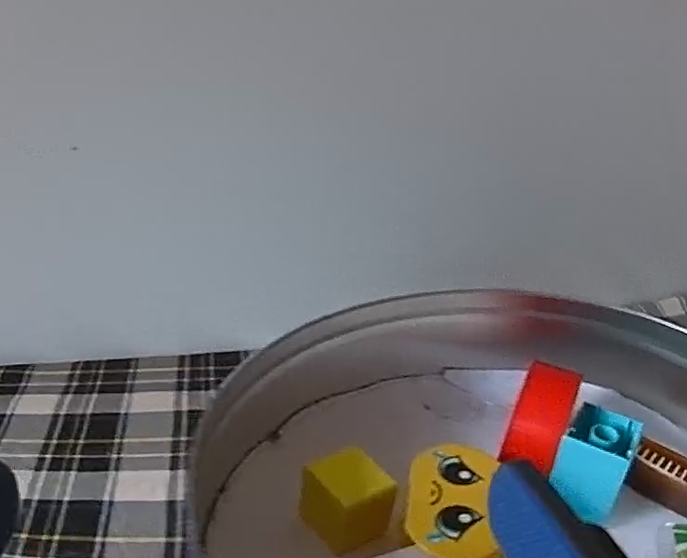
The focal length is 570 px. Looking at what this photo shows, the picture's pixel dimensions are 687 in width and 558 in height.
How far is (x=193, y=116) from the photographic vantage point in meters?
0.307

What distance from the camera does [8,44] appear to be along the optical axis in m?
0.264

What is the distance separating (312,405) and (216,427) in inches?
3.22

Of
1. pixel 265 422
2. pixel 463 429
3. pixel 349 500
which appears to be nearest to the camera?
pixel 349 500

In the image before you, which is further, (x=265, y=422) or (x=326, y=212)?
(x=326, y=212)

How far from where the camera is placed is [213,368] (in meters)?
0.340

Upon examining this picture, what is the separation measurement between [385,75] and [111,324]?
22.9cm

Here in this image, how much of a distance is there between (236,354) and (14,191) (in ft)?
0.570

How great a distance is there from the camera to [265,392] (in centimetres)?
23.7

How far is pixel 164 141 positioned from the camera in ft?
1.011

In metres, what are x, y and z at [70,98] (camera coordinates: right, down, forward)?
(-0.152, -0.105, 0.285)

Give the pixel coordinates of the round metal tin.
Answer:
(686, 330)

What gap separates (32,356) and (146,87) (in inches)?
7.44

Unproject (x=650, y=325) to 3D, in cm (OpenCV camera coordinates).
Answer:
(16.3, 2.2, 26.7)

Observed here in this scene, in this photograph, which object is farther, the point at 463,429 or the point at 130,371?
the point at 130,371

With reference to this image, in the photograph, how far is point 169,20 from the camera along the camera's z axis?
28.3 cm

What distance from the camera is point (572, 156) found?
37.3 cm

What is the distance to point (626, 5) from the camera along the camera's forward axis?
33.8 centimetres
